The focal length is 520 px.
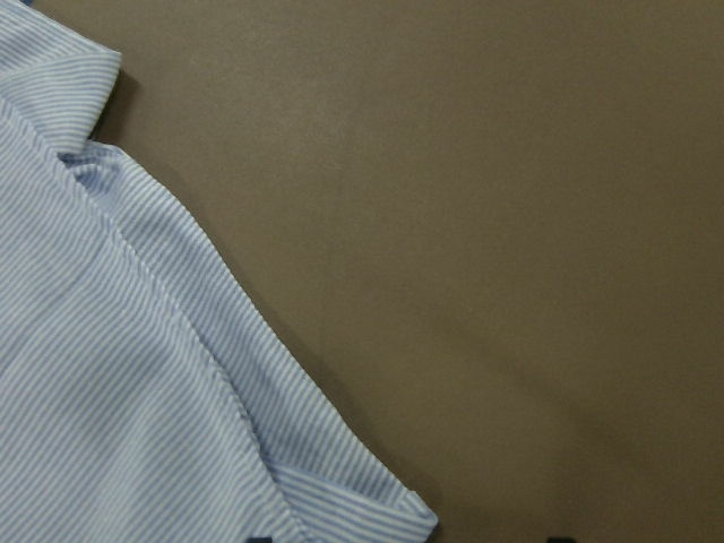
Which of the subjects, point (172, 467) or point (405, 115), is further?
point (405, 115)

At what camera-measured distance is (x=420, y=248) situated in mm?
181

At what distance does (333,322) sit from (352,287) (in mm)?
14

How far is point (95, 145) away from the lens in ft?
0.68

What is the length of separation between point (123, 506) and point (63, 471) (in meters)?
0.03

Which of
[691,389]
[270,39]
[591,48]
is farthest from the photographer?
[270,39]

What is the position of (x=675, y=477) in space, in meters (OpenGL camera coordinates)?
(0.092, -0.061, -0.153)

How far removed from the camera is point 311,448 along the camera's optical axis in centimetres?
16.6

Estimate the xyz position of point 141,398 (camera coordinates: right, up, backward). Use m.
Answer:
(-0.074, -0.043, -0.174)

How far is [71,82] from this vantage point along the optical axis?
209 mm

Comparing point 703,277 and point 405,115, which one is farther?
point 405,115

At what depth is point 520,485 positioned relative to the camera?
158 millimetres

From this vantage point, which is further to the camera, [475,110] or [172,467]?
[475,110]

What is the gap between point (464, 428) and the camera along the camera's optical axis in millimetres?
165

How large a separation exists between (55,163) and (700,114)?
23.3cm

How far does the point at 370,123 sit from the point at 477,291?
0.07 m

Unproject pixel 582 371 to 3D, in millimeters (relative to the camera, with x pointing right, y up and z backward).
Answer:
(68, -32, -164)

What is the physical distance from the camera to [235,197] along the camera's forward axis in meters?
0.20

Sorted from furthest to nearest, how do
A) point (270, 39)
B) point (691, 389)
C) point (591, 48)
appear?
point (270, 39)
point (591, 48)
point (691, 389)

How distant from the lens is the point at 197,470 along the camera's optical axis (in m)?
0.17

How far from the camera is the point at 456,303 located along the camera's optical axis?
0.17 meters

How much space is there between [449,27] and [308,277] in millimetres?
111

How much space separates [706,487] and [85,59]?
0.27 m
